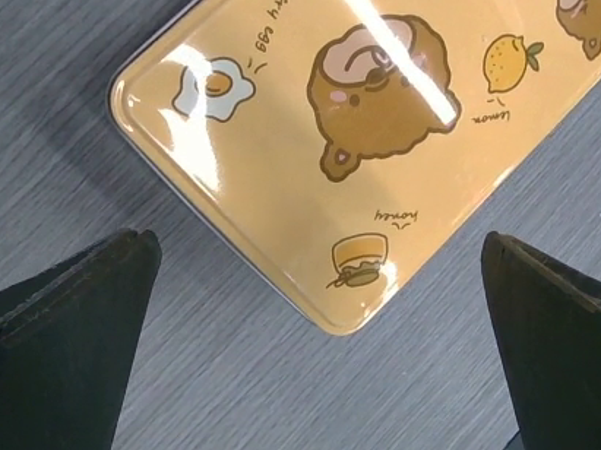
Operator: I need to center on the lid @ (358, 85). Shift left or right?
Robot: Right
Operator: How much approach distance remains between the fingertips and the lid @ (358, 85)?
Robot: 0.054 meters
